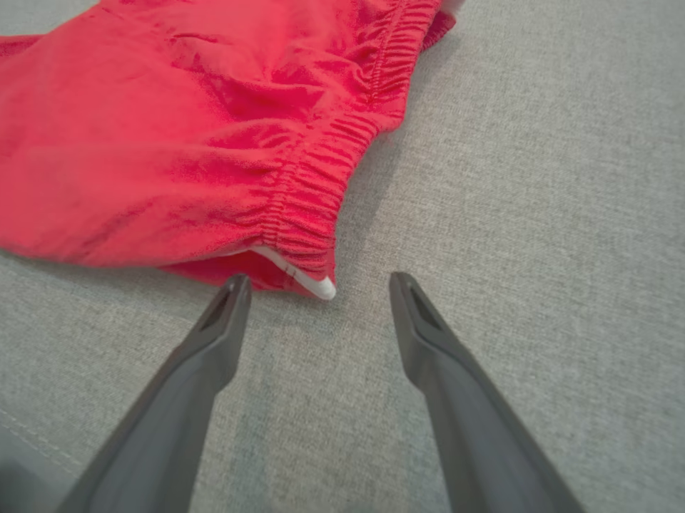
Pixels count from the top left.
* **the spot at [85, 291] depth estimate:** 13.1 centimetres
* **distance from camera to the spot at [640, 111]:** 16.5 centimetres
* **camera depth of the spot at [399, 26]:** 14.5 centimetres
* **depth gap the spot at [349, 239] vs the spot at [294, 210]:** 3.6 centimetres
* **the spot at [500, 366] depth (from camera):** 11.5 centimetres
